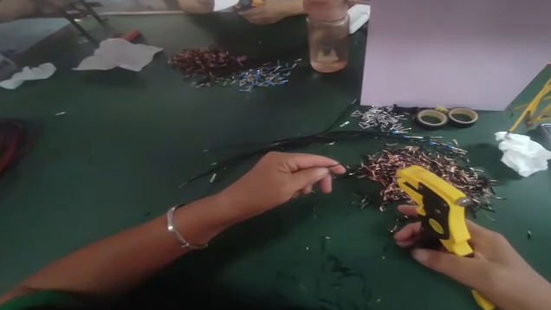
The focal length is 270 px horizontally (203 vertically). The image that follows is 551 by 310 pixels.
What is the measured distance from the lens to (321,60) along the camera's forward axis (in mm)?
518

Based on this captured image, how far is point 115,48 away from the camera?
2.376 feet

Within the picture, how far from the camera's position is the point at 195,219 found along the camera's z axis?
291 mm

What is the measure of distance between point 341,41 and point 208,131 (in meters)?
0.34

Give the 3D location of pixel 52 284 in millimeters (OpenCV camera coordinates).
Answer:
(-199, 152, 289)

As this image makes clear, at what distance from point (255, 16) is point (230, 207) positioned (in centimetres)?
66.2

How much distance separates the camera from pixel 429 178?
22.1 centimetres

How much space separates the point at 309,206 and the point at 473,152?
0.27 meters

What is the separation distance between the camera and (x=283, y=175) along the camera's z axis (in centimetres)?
28.1

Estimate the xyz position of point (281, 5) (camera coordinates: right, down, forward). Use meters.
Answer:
(0.017, -0.498, 0.640)

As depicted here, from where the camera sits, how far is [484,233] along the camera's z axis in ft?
0.80

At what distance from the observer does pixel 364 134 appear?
17.26 inches

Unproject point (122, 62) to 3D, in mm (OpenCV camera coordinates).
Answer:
(-375, -309, 693)

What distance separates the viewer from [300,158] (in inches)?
11.62

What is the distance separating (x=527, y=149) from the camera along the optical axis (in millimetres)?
356

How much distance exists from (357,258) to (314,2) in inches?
19.66
